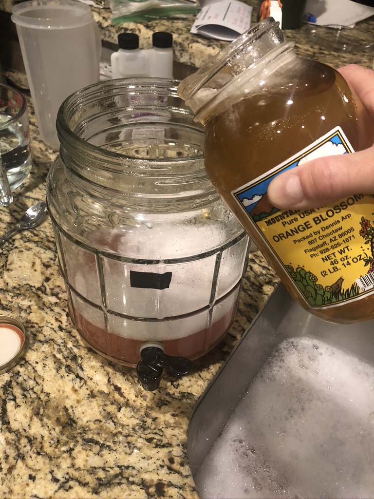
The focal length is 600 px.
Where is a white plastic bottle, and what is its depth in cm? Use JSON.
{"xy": [129, 58], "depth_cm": 78.6}
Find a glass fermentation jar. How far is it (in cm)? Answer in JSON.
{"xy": [142, 224], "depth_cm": 51.4}
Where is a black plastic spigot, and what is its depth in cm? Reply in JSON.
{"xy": [158, 366], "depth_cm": 49.5}
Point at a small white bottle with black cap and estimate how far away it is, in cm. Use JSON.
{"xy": [161, 55], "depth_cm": 78.7}
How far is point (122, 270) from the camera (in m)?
0.530
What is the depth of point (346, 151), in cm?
42.2
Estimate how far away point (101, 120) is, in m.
0.579
